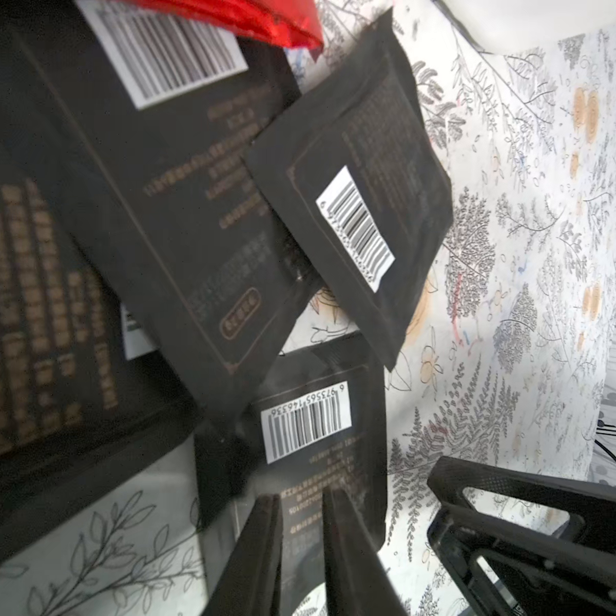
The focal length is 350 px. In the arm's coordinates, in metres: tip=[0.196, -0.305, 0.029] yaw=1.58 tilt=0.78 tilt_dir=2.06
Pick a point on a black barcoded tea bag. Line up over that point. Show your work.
Black barcoded tea bag: pixel (310, 426)
Where the gripper would land: (262, 478)
Offset right in the picture ≈ 0.020 m
Offset up in the picture ≈ 0.010 m
Picture right, in the arm's axes = (cos(yaw), sin(yaw)) = (cos(1.58), sin(1.58)) = (-0.009, 1.000)
Picture up, in the arm's axes = (-sin(yaw), cos(yaw)) = (-1.000, -0.009)
Move = offset right × picture right + offset up × picture up = 0.020 × (-0.009, 1.000) + 0.010 × (-1.000, -0.009) = (-0.010, 0.020) m
Goal = tip + move = (0.196, -0.305) + (-0.010, 0.020) = (0.186, -0.285) m
Length of the move = √((-0.010)² + 0.020²) = 0.022 m
Lined up before the move (within 0.02 m)? 0.022 ≥ 0.02, so no
